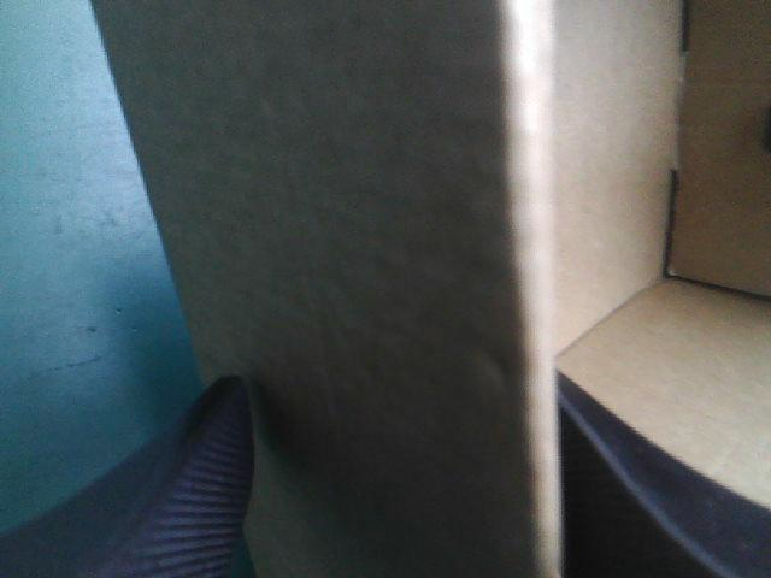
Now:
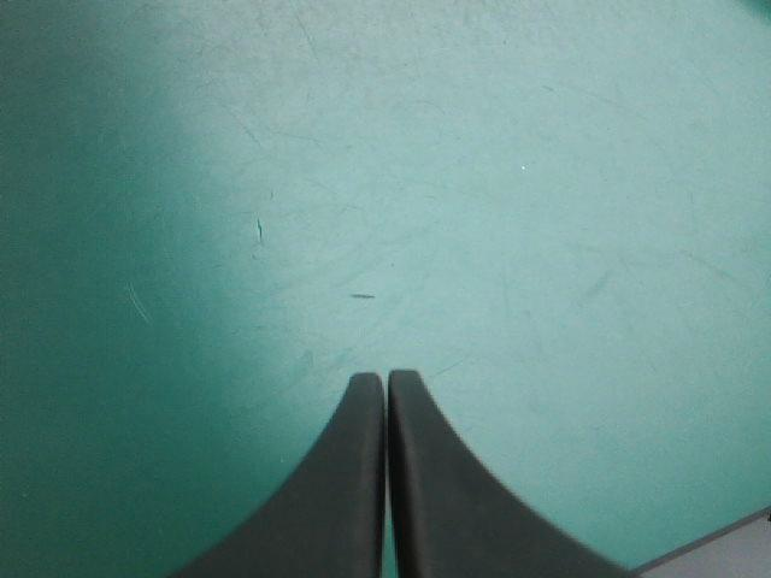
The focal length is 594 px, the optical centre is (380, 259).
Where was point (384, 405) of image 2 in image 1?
on the gripper
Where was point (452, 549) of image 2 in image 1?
on the gripper
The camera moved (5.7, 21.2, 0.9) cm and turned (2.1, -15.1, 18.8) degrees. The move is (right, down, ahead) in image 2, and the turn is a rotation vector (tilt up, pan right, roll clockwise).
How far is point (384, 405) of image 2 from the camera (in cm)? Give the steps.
Same point in image 1: it moves with the camera, so can't triangulate
Depth ≈ 10.2 cm
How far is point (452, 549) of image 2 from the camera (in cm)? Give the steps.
Same point in image 1: it moves with the camera, so can't triangulate
Depth ≈ 6.2 cm
